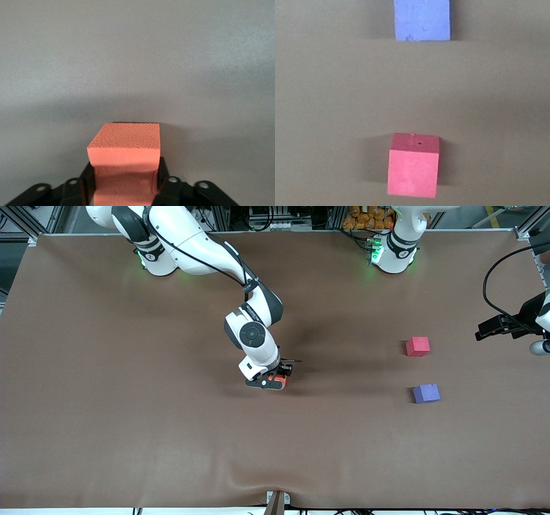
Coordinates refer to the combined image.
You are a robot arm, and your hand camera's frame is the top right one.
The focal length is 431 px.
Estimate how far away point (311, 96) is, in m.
0.560
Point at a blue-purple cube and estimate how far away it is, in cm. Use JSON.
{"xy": [423, 14], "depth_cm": 47.8}
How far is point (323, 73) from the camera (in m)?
0.553
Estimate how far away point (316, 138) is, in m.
0.572
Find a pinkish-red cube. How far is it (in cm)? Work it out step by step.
Location: (411, 169)
Opposite edges: (411, 196), (416, 134)
Apparent size = √((416 - 411)² + (196 - 134)²) = 62 px
Actual size ≈ 7.9 cm
Distance from the camera = focal length · actual size / apparent size = 431 · 7.9 / 62 = 54.9 cm
